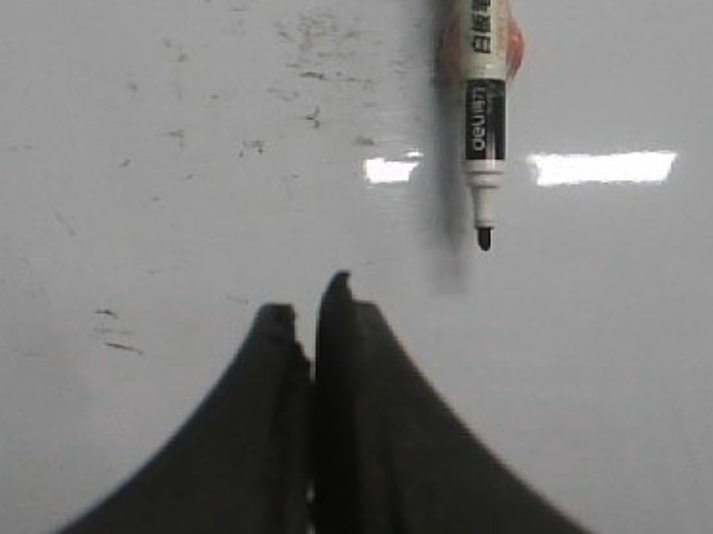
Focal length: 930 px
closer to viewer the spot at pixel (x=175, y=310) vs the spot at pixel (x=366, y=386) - The spot at pixel (x=366, y=386).
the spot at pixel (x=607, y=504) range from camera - 34.9 cm.
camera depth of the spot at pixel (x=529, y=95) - 34.2 cm.
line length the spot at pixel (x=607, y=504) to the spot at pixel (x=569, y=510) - 1.4 cm.
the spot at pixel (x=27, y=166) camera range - 33.3 cm.
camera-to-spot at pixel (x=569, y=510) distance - 34.9 cm.
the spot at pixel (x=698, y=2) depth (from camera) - 34.3 cm.
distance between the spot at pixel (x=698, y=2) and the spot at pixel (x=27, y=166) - 25.4 cm.
